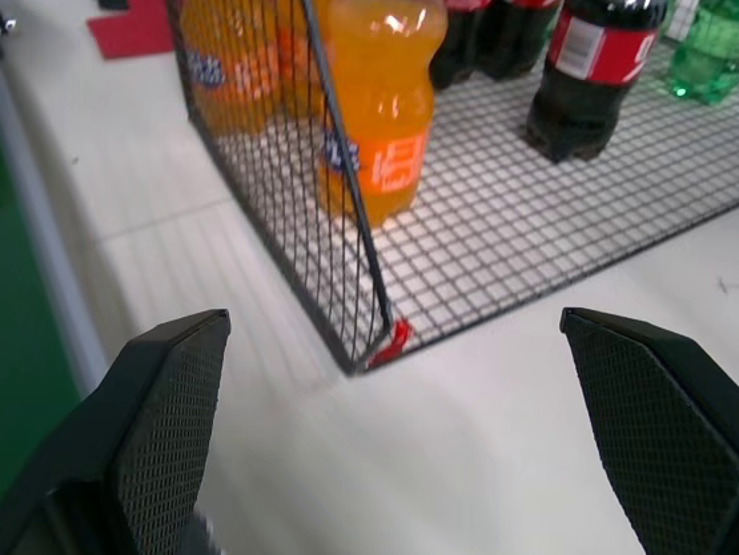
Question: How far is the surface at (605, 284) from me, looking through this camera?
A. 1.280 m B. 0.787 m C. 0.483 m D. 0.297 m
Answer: D

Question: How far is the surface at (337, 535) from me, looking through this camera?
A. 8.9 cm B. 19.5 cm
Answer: B

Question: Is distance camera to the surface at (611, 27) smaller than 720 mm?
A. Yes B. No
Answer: A

